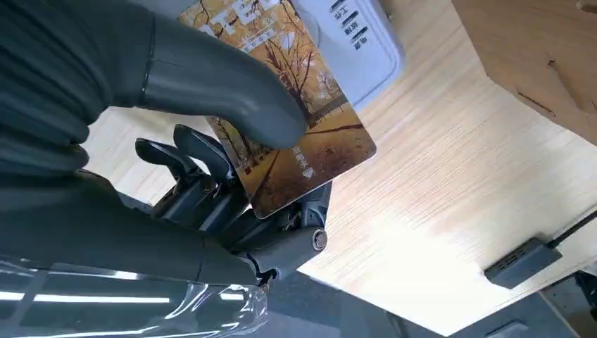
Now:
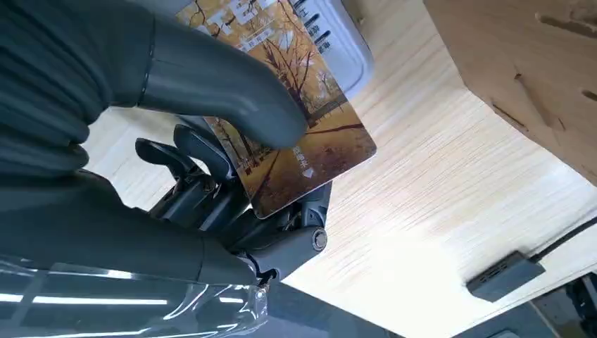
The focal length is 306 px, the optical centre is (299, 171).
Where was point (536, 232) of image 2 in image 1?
[552, 218]
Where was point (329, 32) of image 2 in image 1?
[366, 27]
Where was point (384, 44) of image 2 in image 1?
[410, 39]
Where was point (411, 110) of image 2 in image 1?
[435, 101]
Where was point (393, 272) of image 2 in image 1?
[413, 262]
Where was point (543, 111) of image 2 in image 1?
[574, 95]
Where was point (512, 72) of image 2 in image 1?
[543, 59]
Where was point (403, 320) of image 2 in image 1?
[422, 310]
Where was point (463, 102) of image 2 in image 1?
[484, 92]
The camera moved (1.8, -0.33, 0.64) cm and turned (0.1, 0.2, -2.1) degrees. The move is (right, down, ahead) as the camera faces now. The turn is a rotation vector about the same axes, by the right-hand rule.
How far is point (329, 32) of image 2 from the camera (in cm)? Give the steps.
In image 1: (366, 27)
Lens distortion: small
With the camera's turn undone = (366, 27) rotated by (-0.1, -0.2, 2.1) degrees = (370, 30)
Shift in x = 370 - 329 = 41 px
Pixels from centre = 370 - 299 = 71 px
Depth = (focal length * move right - pixels from centre * move ahead) / shift = (306 * 1.8 - 71 * 0.64) / 41 = (550.8 - 45.44) / 41 = 505.36 / 41 = 12.3 cm
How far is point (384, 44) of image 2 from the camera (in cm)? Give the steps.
In image 1: (410, 39)
Lens distortion: small
With the camera's turn undone = (410, 39) rotated by (-0.1, -0.2, 2.1) degrees = (413, 44)
Shift in x = 413 - 384 = 29 px
Pixels from centre = 413 - 299 = 114 px
Depth = (focal length * move right - pixels from centre * move ahead) / shift = (306 * 1.8 - 114 * 0.64) / 29 = (550.8 - 72.96) / 29 = 477.84 / 29 = 16.5 cm
